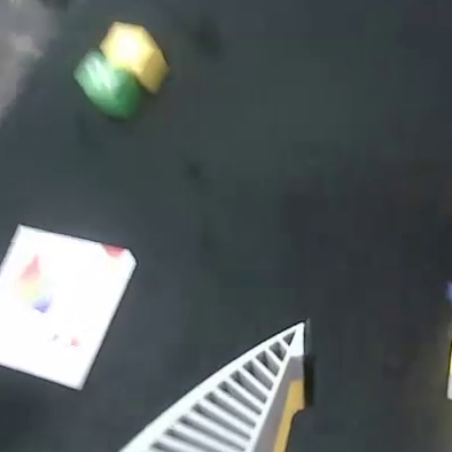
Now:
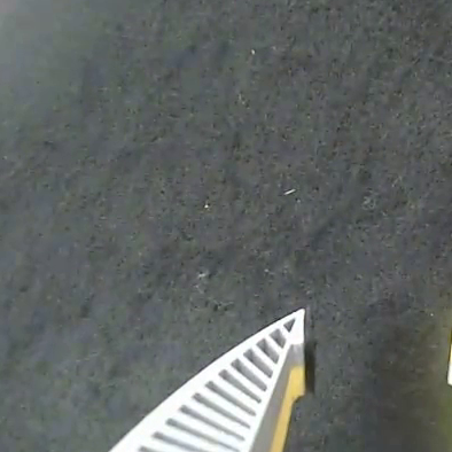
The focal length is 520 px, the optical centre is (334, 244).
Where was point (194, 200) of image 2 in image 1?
hidden
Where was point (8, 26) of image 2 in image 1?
[143, 327]
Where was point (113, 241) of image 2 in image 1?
hidden
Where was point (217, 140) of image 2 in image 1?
hidden
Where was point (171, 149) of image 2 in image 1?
hidden
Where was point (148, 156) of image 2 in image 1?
hidden
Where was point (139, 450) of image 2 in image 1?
on the gripper
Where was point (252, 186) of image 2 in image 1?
hidden
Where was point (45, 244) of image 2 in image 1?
hidden
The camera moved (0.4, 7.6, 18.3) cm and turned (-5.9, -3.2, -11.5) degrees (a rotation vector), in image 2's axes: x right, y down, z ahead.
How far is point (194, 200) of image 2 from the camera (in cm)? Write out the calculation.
In image 1: hidden, so can't triangulate
Depth by eye ≈ 16.8 cm
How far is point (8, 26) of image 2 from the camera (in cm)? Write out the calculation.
In image 1: (143, 327)
Lens distortion: small
With the camera's turn undone = (143, 327) rotated by (5.9, 3.2, 11.5) degrees = (169, 236)
Parallax in y = 236 - 26 = 210 px
Pixels from centre = 236 - 244 = -8 px
Depth = (focal length · move down - pixels from centre · move ahead) / parallax = (520 · 7.6 - (-8) · 18.3) / 210 = (3952 - (-146.4)) / 210 = 4098.4 / 210 = 19.5 cm
